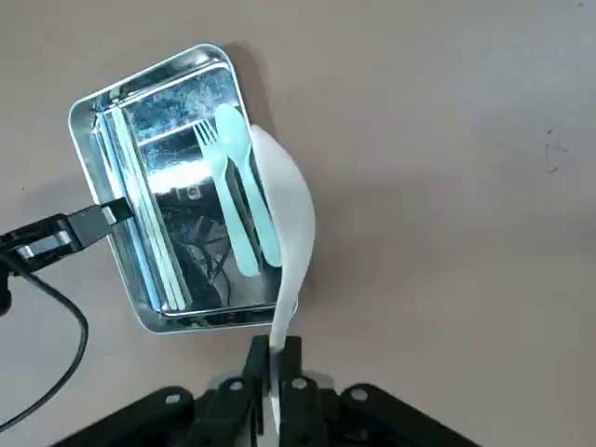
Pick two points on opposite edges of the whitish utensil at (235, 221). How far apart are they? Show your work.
Real span ≈ 15.9 cm
Endpoints: (202, 120), (253, 276)
Span in the image = sqrt((253 - 202)^2 + (276 - 120)^2) = 164 px
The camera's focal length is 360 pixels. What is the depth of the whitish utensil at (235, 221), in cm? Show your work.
Distance = focal length * real span / span in the image = 360 * 15.9 / 164 = 34.9 cm
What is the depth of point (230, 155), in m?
0.340
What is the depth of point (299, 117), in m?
0.315
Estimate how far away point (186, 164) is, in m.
0.360
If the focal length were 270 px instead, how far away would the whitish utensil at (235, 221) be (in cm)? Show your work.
Distance = focal length * real span / span in the image = 270 * 15.9 / 164 = 26.2 cm
